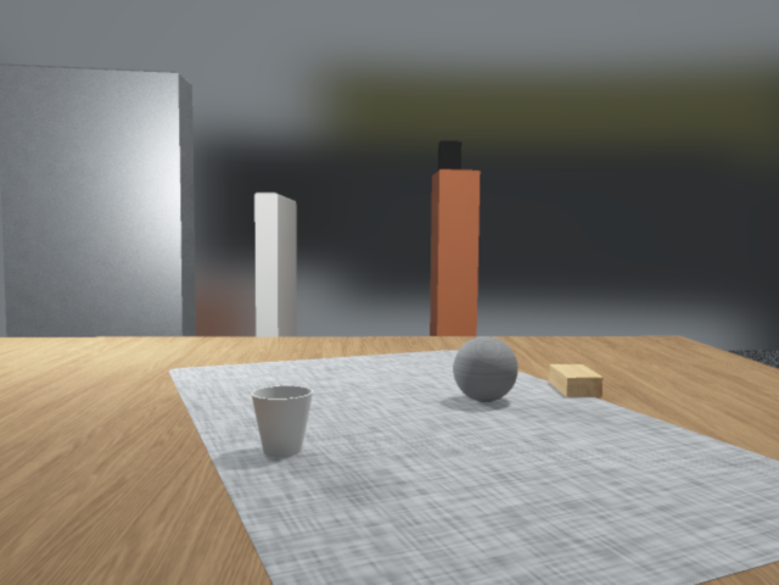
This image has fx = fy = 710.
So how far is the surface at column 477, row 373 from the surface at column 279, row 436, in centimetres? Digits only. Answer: 22
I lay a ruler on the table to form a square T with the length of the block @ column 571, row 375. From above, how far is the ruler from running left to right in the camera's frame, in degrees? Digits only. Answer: 1
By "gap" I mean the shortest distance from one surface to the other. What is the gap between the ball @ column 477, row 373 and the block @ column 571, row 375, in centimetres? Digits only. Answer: 6
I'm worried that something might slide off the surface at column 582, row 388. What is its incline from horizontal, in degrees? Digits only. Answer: 90
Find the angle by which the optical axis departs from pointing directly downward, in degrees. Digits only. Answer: 85
